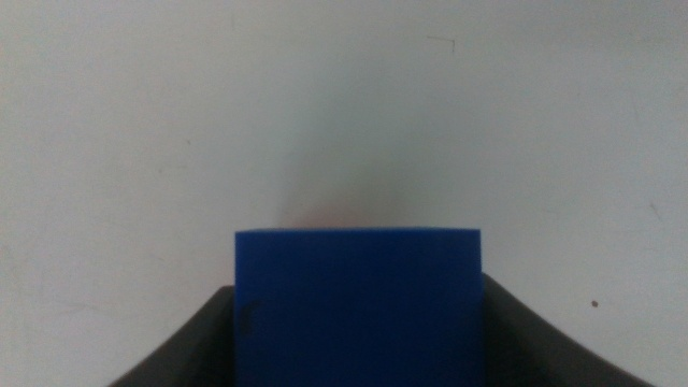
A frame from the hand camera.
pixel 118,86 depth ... 25 cm
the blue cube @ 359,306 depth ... 11 cm
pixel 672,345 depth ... 26 cm
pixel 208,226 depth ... 25 cm
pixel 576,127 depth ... 26 cm
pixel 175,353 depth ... 8 cm
